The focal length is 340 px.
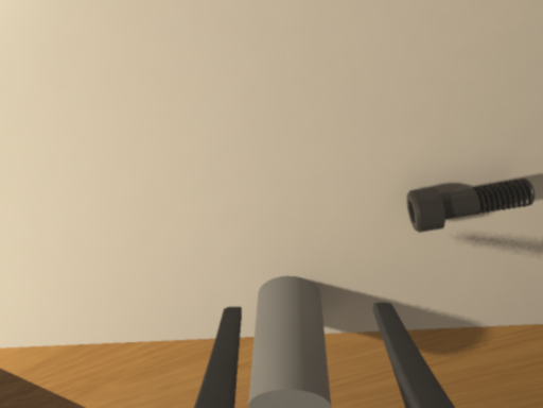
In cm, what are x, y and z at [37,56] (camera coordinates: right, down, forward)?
(-8.4, -5.3, 12.2)

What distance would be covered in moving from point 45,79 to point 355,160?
12.4 cm

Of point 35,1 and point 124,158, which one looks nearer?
point 35,1

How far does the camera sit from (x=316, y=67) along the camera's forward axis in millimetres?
120

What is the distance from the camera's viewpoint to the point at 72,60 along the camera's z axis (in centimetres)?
12.2

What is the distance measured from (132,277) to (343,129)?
144 mm

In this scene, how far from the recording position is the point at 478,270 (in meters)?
0.18

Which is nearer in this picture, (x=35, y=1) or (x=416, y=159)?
(x=35, y=1)

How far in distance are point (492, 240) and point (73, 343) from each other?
10.81 inches

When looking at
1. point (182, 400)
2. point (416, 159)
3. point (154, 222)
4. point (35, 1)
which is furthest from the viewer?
point (182, 400)

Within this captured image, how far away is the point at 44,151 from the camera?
0.479 ft

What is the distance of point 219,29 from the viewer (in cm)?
11.4

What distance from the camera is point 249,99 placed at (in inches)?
5.06

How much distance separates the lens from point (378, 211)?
0.16 m

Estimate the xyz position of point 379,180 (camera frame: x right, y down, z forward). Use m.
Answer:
(0.047, -0.010, 0.149)

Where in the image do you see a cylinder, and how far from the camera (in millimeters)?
(290, 346), 157 millimeters

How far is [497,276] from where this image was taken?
0.18 metres

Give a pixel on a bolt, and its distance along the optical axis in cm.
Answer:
[465, 202], 13.7 cm

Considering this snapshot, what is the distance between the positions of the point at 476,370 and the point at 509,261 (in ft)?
0.39
